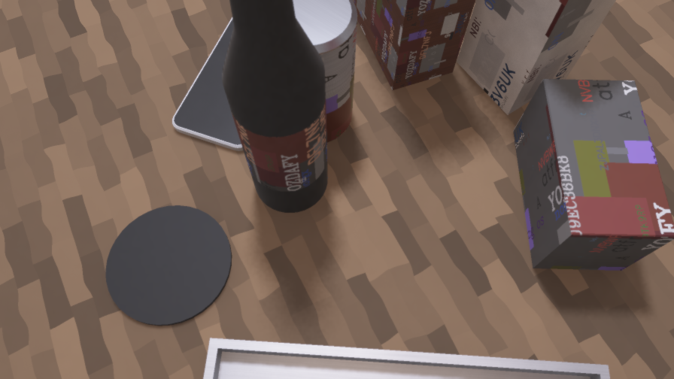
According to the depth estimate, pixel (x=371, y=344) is 14.7 in from the camera.
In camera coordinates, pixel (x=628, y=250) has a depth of 14.0 in.
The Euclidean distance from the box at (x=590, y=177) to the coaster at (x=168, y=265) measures 12.0 in.
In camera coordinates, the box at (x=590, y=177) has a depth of 13.7 in.
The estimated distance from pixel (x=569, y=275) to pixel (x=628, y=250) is 2.0 in.
